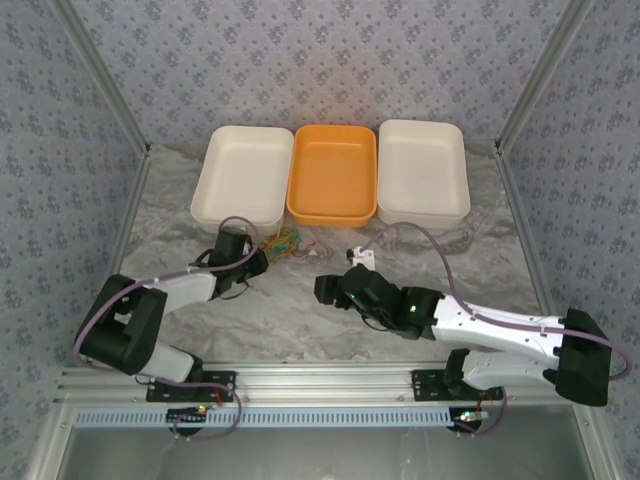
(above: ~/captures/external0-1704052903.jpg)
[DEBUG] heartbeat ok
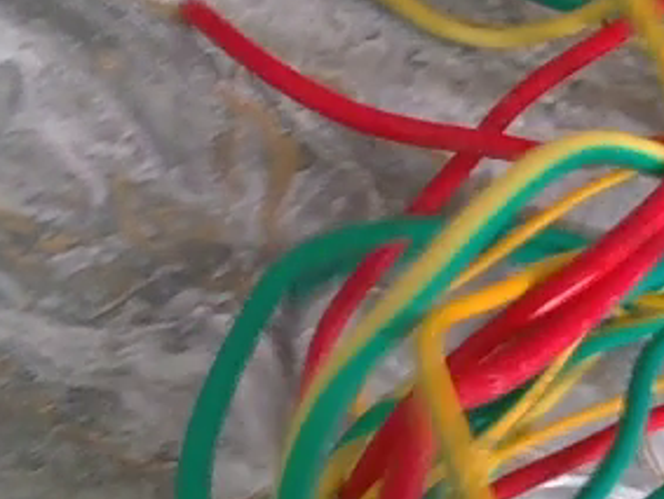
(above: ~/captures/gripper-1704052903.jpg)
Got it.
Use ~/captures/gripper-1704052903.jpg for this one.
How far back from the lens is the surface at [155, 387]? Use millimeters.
107 millimeters

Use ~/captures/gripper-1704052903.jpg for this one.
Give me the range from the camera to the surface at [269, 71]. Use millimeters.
116 millimeters

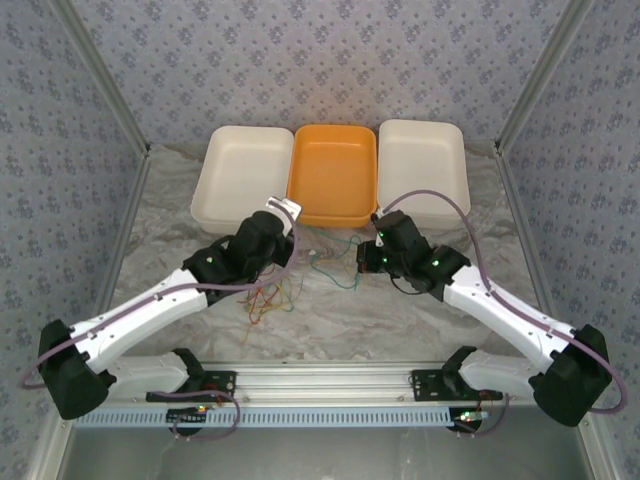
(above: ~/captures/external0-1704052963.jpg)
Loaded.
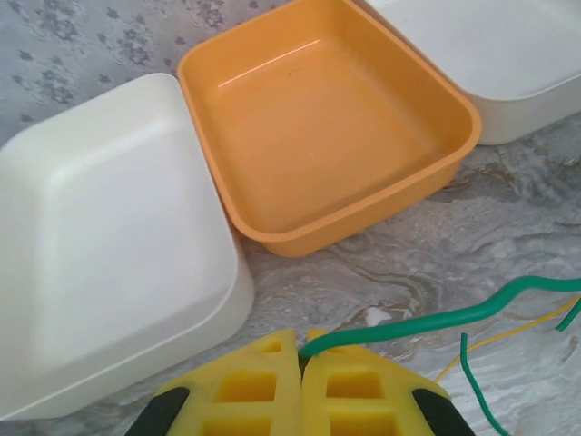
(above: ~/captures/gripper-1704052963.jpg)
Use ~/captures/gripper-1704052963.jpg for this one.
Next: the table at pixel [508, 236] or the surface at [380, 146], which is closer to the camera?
The table at pixel [508, 236]

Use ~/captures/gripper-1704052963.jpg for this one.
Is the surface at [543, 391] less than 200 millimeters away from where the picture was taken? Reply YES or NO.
NO

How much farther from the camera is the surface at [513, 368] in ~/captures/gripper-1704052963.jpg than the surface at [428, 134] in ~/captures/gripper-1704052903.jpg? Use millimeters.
154 millimeters

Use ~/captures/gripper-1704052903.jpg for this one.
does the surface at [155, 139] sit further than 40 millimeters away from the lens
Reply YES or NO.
YES

